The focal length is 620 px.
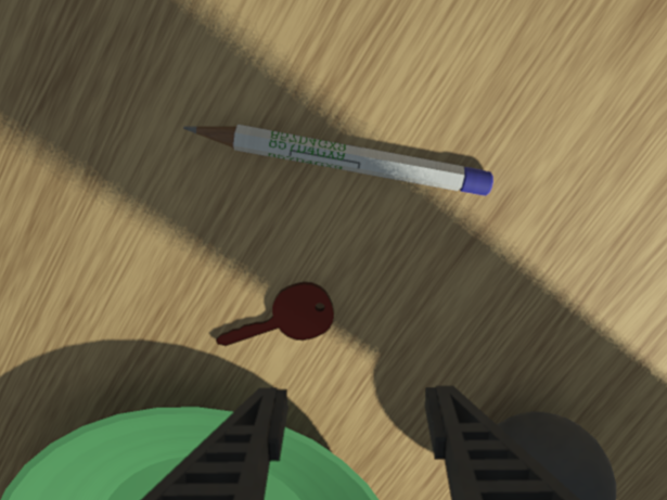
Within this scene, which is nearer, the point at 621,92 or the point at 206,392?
the point at 621,92

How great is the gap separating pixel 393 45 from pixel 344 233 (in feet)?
0.24

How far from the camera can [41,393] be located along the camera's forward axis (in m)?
0.27

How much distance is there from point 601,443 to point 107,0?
0.894 ft

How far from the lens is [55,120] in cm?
23.1

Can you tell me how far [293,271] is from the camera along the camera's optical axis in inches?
9.85

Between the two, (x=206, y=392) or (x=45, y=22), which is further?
(x=206, y=392)

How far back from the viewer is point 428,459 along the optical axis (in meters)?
0.28

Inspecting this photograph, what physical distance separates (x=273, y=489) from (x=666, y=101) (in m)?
0.23

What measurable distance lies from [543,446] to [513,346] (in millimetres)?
44

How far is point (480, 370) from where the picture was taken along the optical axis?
26.5 centimetres

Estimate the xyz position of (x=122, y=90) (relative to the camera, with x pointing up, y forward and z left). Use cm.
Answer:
(5.8, 22.7, 7.7)

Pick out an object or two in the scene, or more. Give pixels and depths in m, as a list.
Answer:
- key [290, 316]: 0.253 m
- pencil [349, 157]: 0.225 m

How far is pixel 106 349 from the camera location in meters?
0.26

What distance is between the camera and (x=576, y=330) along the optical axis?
25.8 cm

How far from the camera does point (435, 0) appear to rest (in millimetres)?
214

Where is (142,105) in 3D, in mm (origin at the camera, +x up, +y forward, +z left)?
(53, 228, 70)
